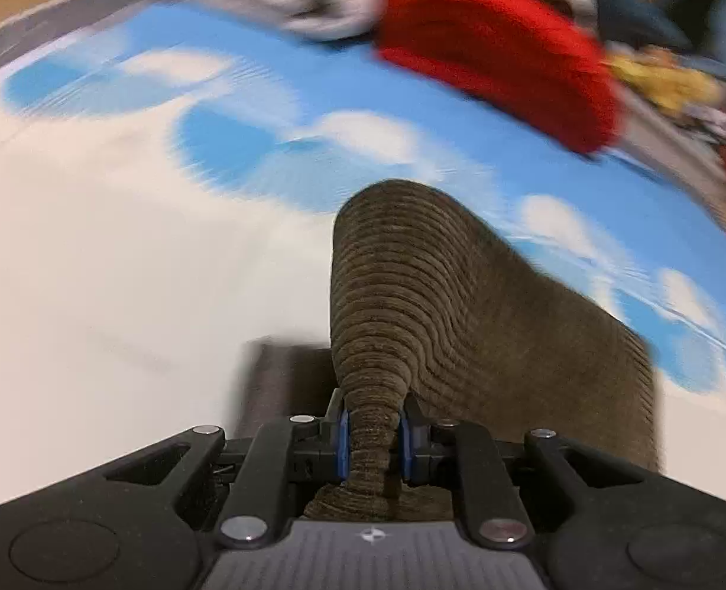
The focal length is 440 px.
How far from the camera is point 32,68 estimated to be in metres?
0.384

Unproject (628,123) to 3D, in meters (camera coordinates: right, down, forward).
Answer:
(0.851, -0.558, 1.163)

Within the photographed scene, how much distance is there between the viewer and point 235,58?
0.560 m

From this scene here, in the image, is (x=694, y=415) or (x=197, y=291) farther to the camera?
(x=694, y=415)

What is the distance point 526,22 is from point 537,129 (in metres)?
0.243

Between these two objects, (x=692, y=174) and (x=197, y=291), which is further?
(x=692, y=174)

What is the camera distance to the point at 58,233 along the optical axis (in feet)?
0.889

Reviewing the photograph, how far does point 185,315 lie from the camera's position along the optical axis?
0.904 feet

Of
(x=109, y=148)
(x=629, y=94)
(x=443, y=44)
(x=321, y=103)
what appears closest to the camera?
(x=109, y=148)

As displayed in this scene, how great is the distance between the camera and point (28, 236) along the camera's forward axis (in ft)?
0.846

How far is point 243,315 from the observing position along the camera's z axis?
294 millimetres

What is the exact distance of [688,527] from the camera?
5.1 cm

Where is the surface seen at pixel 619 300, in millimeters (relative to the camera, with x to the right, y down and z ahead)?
(334, 6, 508)

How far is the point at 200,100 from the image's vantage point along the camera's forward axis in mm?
454

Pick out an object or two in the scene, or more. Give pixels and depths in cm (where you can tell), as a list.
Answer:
- bedsheet (63, 266): 25.7 cm
- brown corduroy pants (447, 306)

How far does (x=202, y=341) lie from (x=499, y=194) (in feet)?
1.430

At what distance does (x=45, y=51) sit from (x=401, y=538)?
67.9 cm

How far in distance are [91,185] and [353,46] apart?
24.83 inches
